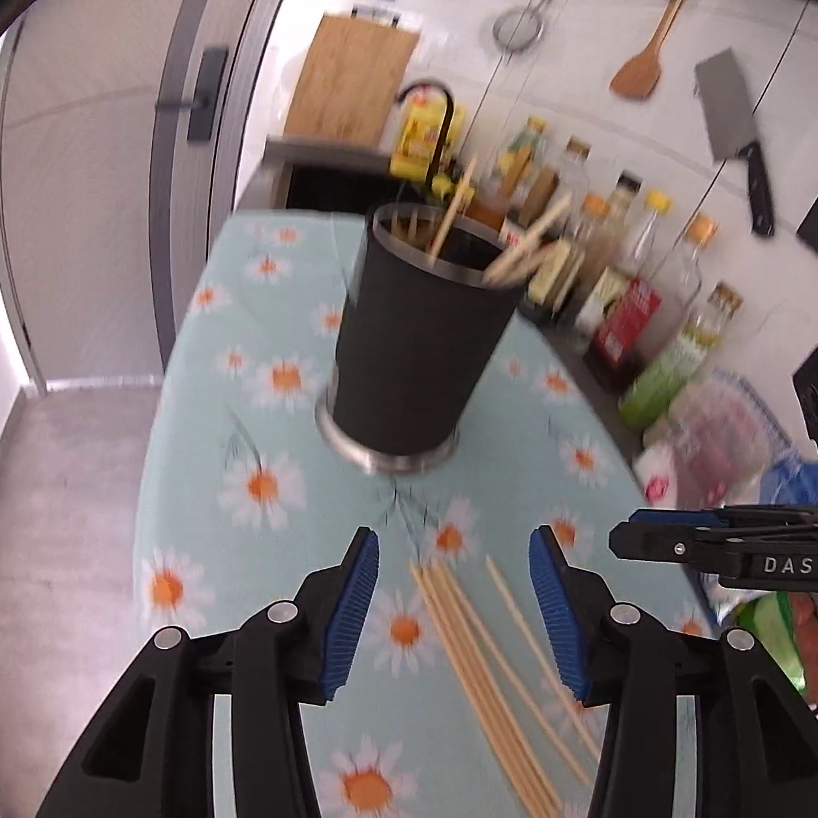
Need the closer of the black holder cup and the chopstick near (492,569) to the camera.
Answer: The black holder cup, it seems.
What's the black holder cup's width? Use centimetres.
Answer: I'd say 9.5 cm.
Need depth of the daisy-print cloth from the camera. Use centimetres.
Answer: Its depth is about 24.0 cm.
